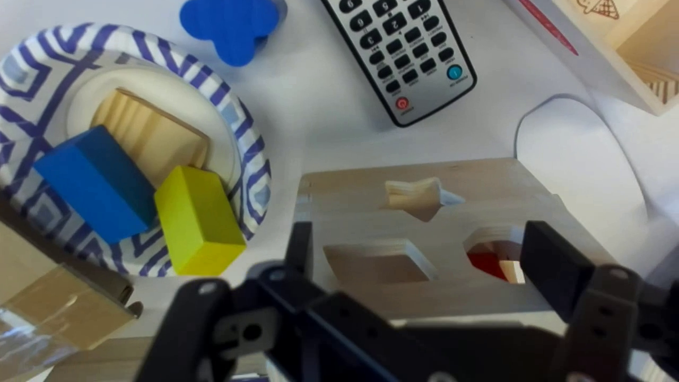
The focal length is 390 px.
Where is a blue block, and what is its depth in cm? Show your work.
Position in the image: (88, 168)
Edge pixels: (64, 142), (140, 232)
Span in pixels = sqrt((140 - 64)^2 + (232 - 142)^2) = 118 px
Real span ≈ 6.0 cm
Depth = focal length * real span / span in pixels = 390 * 6.0 / 118 = 19.8 cm
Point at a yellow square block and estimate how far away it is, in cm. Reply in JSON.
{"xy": [201, 231], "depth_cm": 19.8}
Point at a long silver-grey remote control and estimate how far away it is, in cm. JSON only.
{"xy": [399, 33], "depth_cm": 19.1}
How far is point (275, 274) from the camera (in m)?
0.115
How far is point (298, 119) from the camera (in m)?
0.230
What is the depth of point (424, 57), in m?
0.197
